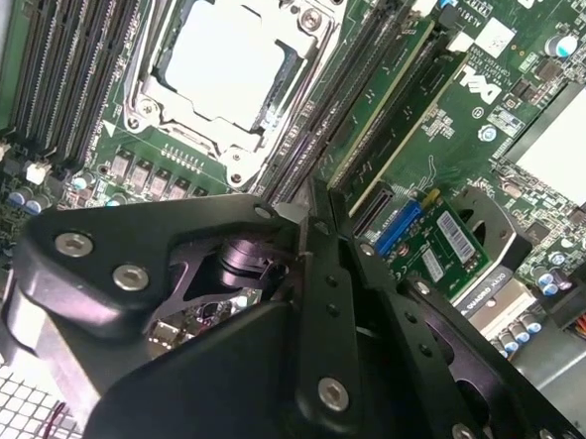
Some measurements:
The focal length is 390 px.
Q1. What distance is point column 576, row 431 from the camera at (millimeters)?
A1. 87 mm.

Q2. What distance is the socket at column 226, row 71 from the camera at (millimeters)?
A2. 172 mm.

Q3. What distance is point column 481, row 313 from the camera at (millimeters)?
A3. 233 mm.

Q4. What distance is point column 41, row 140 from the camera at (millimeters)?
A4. 193 mm.

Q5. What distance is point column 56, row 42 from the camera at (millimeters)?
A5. 172 mm.

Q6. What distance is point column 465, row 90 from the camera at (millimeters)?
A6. 178 mm.

